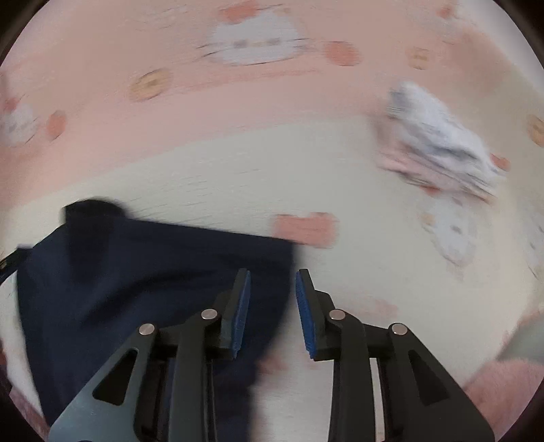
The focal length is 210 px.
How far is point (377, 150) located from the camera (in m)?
0.250

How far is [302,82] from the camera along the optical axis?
0.308 metres

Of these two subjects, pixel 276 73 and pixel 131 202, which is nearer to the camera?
pixel 131 202

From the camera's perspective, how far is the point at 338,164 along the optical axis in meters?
0.239

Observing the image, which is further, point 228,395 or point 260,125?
point 260,125

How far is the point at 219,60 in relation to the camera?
30.0 centimetres

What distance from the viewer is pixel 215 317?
7.5 cm

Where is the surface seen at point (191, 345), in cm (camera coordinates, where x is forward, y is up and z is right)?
(5.8, -4.0, -2.7)

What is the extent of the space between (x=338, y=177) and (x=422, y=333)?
200 mm

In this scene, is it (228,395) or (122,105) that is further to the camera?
(122,105)

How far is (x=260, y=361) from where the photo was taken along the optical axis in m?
0.147

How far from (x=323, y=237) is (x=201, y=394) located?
176mm

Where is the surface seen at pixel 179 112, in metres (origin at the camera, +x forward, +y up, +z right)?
(0.268, 0.179, -0.145)

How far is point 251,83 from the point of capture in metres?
0.301

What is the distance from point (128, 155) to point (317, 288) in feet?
0.984

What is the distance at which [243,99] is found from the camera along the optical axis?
0.940 ft

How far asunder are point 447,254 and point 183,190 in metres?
0.326

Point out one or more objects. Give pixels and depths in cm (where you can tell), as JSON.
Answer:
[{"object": "pink fuzzy fabric", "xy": [503, 391]}, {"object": "navy garment", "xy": [136, 272]}, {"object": "sheet", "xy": [238, 176], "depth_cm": 22.6}]
